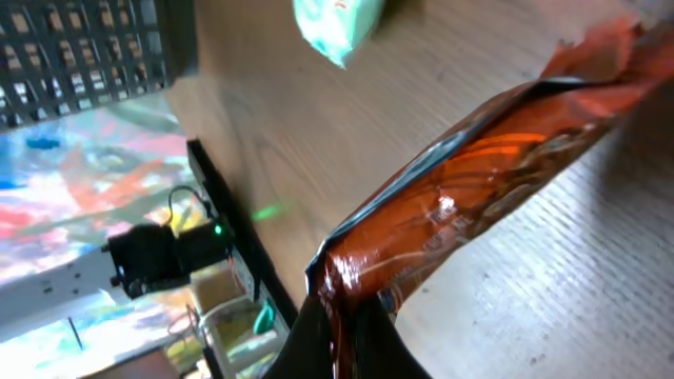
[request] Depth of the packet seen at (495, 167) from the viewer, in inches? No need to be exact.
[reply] 3 inches
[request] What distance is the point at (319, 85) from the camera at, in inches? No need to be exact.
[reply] 9 inches
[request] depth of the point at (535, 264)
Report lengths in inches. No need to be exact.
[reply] 6 inches
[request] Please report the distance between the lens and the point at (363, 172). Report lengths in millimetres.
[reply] 222 millimetres
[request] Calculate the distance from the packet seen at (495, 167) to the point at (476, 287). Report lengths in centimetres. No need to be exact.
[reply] 11 centimetres
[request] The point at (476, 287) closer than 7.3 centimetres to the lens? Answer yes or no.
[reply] no
